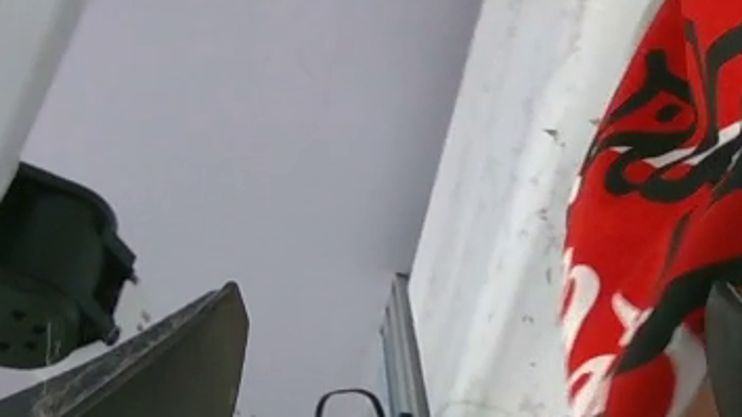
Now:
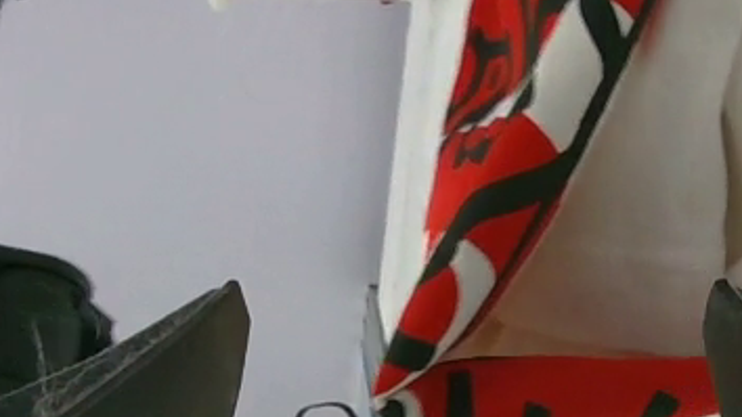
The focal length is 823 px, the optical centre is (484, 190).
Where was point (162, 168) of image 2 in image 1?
[207, 132]
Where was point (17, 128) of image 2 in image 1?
[68, 75]
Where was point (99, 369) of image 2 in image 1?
on the gripper
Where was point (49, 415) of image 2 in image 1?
on the gripper
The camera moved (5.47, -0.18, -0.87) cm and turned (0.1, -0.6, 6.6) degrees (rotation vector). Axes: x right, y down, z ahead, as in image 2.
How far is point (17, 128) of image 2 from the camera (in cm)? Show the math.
Match in image 1: (68, 75)
Lens distortion: small
Corrected for the turn = (68, 75) rotated by (-0.1, 0.6, -6.6) degrees = (69, 125)
Parallax in x = 69 - 17 = 52 px
Pixels from centre = 69 - 484 = -415 px
Depth = (focal length * move right - pixels from centre * move ahead) / parallax = (823 * 5.47 - (-415) * (-0.87)) / 52 = (4501.81 - 361.05) / 52 = 4140.76 / 52 = 79.6 cm
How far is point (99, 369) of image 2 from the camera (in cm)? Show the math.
Match in image 1: it moves with the camera, so can't triangulate
Depth by eye ~ 10.3 cm
